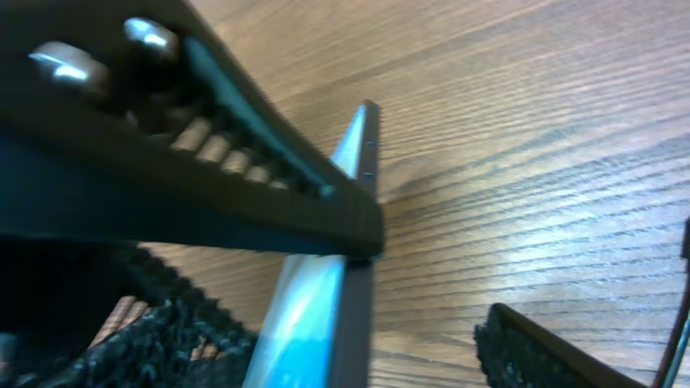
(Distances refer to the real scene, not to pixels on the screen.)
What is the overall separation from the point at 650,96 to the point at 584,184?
59mm

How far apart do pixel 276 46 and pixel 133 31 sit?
13.68 inches

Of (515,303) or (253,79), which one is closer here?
(515,303)

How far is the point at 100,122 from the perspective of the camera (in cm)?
4.4

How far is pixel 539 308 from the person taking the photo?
18.7 centimetres

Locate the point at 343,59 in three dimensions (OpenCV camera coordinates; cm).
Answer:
(0.1, -12.2, 32.2)

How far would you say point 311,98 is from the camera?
0.33m

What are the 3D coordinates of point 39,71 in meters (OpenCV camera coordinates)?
(-0.036, -0.014, 0.042)

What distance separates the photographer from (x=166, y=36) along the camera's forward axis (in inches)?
2.64

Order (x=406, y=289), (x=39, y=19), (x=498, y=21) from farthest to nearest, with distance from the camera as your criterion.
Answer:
(x=498, y=21), (x=406, y=289), (x=39, y=19)

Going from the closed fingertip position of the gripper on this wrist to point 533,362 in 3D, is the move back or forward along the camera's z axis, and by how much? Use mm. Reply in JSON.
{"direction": "back", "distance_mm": 24}

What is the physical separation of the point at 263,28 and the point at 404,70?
0.21 metres

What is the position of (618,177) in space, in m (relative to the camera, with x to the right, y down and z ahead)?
(0.149, -0.008, 0.187)

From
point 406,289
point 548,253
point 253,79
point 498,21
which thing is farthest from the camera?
point 253,79

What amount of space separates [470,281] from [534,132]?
0.10 metres

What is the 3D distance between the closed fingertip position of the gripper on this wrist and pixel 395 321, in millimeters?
142

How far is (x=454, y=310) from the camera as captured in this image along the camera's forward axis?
208 mm

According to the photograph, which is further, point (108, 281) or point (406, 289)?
point (406, 289)

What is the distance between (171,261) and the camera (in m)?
0.36

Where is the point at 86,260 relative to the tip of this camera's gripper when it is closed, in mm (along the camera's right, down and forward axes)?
(-89, -11, 26)

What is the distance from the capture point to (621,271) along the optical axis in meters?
0.17

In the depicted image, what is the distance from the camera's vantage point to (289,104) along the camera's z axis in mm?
342

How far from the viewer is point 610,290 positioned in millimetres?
174

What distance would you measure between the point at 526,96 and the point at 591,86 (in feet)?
0.11

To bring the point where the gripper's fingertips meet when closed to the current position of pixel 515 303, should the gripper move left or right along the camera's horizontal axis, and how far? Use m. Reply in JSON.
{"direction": "right", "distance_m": 0.097}

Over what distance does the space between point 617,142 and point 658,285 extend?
7.6 cm

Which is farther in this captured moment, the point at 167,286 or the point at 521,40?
the point at 521,40
